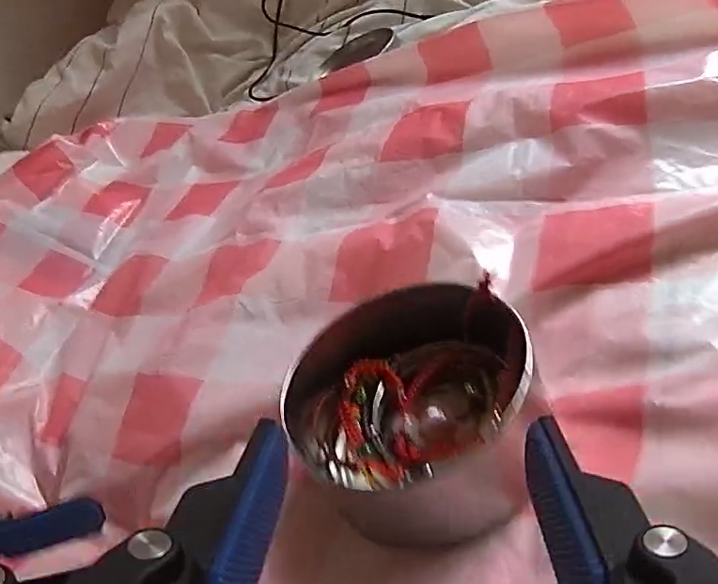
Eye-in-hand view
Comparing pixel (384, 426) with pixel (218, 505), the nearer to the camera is pixel (218, 505).
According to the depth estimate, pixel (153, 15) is 0.634 m from the camera.
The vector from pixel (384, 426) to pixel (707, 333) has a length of 0.133 m.
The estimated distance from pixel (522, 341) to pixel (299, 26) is 0.616 m.
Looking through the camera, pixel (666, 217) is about 0.238 m away.
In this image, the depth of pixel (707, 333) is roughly 0.195 m.
